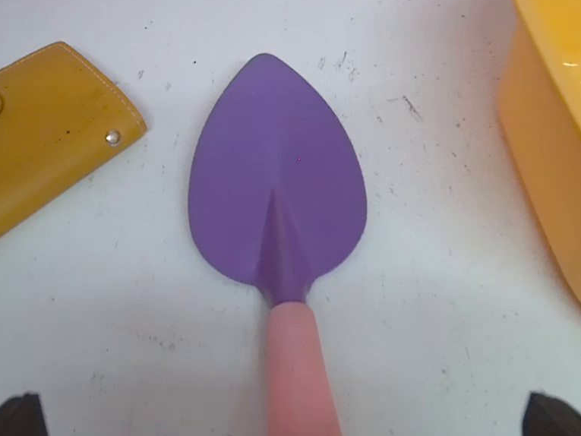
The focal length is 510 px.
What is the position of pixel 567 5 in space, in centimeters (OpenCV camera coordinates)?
(12.4, -9.0, 22.1)

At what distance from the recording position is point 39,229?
21.1cm

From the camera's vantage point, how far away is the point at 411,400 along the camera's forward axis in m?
0.177

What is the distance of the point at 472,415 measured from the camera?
0.572 feet

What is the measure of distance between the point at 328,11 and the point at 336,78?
0.053 meters

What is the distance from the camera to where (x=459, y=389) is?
178mm

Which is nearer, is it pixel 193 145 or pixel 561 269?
pixel 561 269

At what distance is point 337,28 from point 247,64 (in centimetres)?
5.7

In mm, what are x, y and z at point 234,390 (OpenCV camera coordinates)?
(-19, 52, 179)

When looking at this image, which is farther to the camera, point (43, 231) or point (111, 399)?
point (43, 231)

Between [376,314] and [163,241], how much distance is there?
0.087 metres

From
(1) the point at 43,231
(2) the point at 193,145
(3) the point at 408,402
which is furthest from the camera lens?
(2) the point at 193,145

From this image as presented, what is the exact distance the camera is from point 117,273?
201mm

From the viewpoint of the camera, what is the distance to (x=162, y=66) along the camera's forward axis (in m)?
0.262

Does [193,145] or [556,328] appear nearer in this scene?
[556,328]

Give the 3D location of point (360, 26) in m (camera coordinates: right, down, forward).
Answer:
(0.039, -0.101, 0.274)

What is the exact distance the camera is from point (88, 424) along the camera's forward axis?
0.174 m

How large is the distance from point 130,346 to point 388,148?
0.431ft

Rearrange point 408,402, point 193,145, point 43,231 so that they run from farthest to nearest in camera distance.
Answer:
point 193,145 → point 43,231 → point 408,402

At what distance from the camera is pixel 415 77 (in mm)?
253

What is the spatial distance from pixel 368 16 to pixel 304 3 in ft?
0.126

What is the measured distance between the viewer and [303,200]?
20.8 cm

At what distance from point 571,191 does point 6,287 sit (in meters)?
0.206
